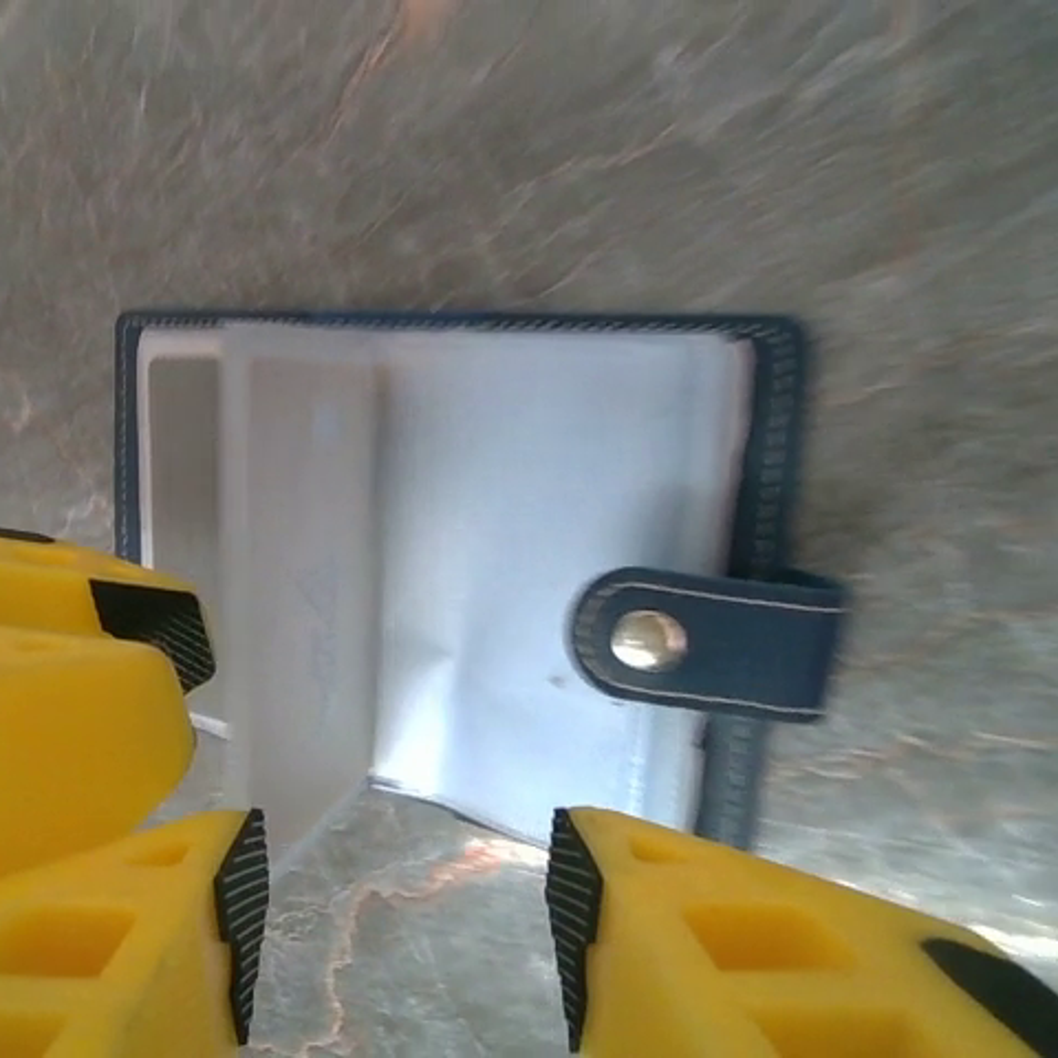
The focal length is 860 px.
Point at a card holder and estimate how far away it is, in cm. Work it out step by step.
Pixel: (430, 519)
Opposite edges: (480, 316), (480, 818)
Size in the image = 818 - 316 = 502 px
Real size ≈ 10.4 cm
Distance = focal length * real size / size in the image = 860 * 10.4 / 502 = 17.8 cm
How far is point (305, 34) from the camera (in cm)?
18.3
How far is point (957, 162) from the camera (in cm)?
12.7
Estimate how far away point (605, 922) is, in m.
0.07
